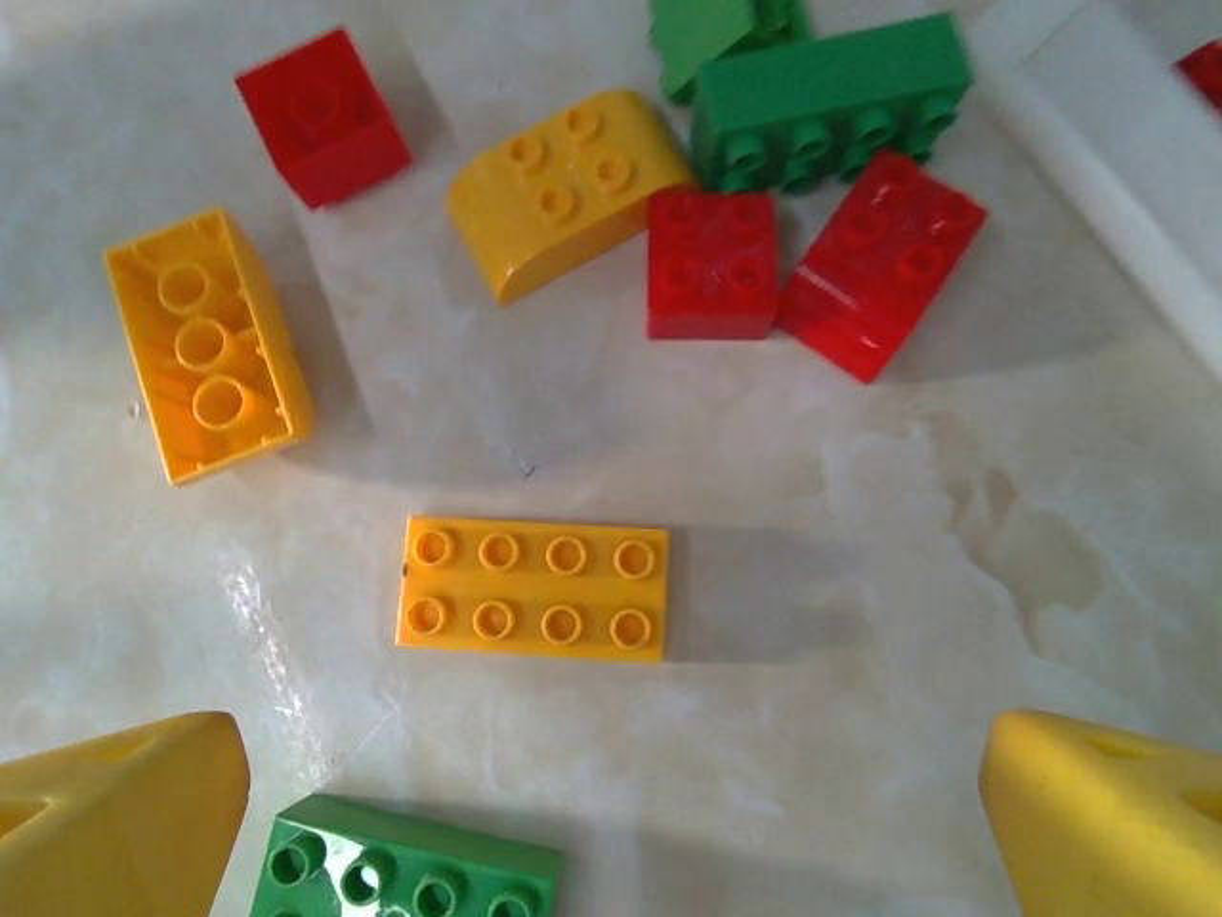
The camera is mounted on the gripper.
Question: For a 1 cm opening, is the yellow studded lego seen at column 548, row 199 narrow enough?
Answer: nope

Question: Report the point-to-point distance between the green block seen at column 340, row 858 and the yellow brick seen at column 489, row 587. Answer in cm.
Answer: 6.6 cm

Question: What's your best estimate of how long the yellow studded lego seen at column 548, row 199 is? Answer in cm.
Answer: 5.9 cm

